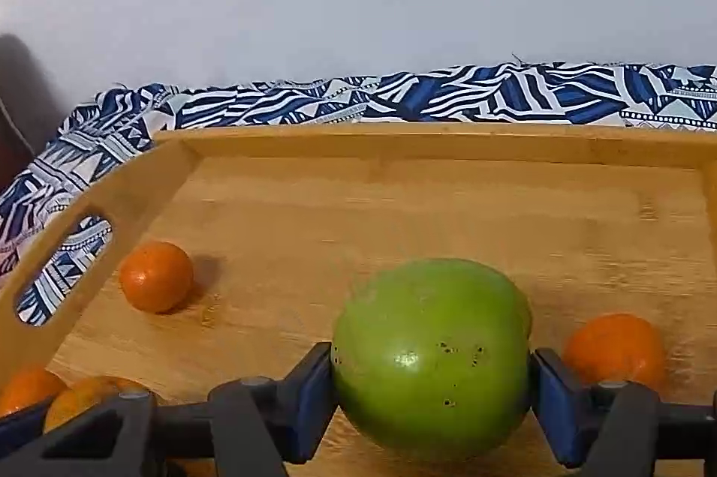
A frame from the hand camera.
breadth of the large green fruit	4.5 cm
closer one (the large green fruit, the orange at (156, 274))	the large green fruit
